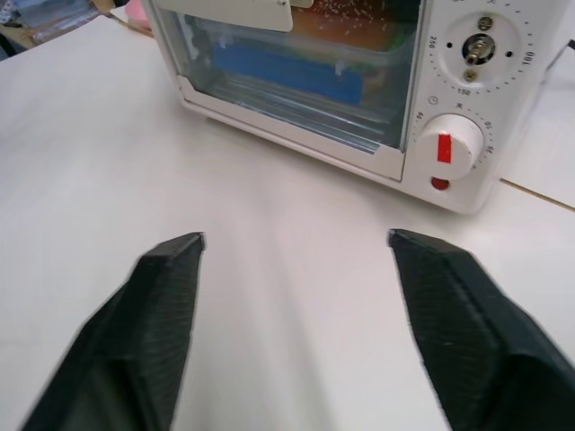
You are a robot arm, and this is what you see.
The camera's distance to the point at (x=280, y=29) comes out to 241 mm.
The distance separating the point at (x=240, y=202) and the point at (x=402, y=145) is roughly 149 mm.
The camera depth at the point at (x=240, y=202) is 322 mm.
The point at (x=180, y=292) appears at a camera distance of 78 mm.
